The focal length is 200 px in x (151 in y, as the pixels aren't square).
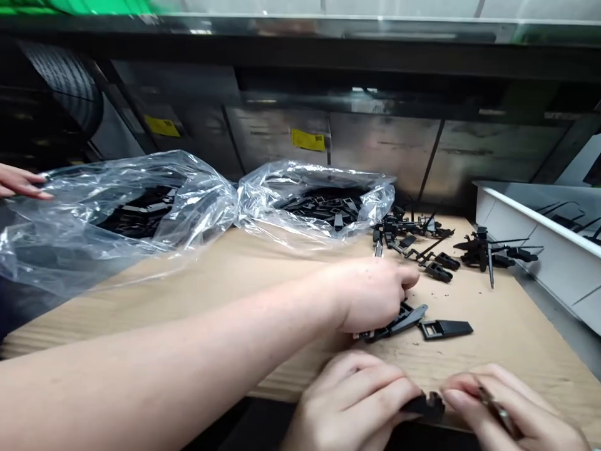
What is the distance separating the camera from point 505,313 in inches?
7.07

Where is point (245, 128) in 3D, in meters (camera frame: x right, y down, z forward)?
(-0.133, -0.337, 0.591)

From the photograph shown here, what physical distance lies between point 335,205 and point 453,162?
2.186 ft

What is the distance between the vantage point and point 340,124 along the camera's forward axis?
0.47 m

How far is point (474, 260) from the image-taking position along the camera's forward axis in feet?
0.85

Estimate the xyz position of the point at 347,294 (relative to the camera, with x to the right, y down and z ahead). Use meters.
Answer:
(0.037, 0.074, 0.159)

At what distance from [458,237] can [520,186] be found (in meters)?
0.25

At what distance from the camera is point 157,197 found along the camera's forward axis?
0.53 metres

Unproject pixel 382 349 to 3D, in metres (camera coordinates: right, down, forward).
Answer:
(0.078, 0.163, 0.182)

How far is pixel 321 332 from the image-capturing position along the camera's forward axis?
142 millimetres

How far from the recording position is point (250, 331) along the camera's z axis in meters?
0.12

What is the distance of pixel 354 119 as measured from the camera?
0.45 meters

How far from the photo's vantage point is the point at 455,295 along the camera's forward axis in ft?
0.71

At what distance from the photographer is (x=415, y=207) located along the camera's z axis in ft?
1.73

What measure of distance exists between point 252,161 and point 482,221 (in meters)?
0.65

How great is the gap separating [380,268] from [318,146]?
446 millimetres

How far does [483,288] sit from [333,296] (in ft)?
0.77
